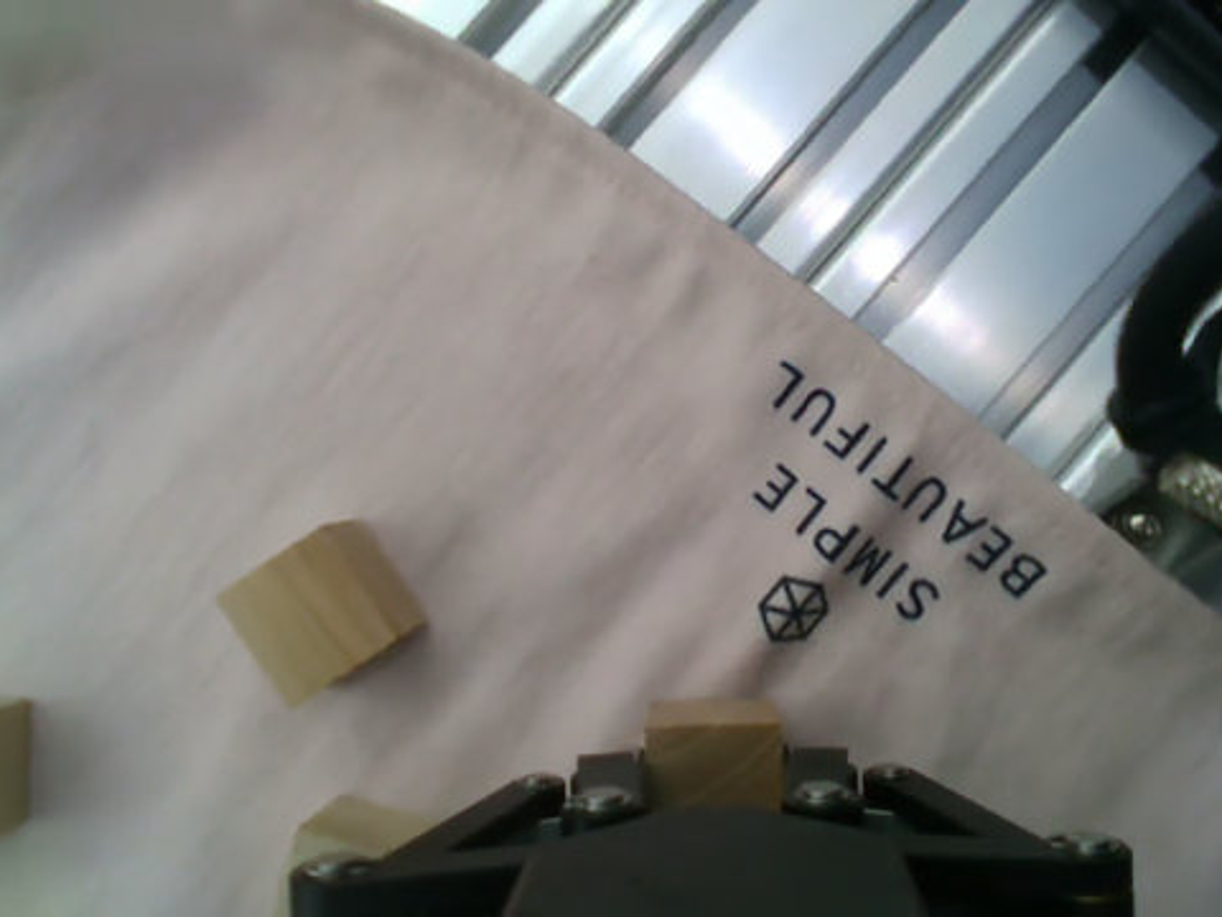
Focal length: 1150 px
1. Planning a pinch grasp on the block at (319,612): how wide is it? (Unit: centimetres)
roughly 3.6 cm
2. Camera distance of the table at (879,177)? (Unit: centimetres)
roughly 28.9 cm
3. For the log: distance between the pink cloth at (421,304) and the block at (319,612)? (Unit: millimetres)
roughly 78 mm
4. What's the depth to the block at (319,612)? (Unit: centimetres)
roughly 25.3 cm
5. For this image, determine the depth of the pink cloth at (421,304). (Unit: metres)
roughly 0.282 m
